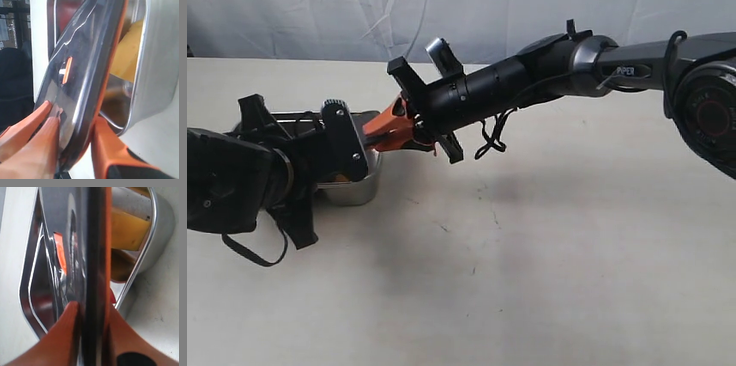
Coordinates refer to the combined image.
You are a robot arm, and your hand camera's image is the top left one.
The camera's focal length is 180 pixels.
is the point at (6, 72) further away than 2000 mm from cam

no

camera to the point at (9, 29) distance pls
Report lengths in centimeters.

202.6 cm

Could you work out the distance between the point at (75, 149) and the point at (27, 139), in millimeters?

88 mm

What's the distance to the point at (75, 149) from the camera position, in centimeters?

10.1 cm

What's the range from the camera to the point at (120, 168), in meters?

0.068 m

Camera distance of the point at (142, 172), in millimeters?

66 mm

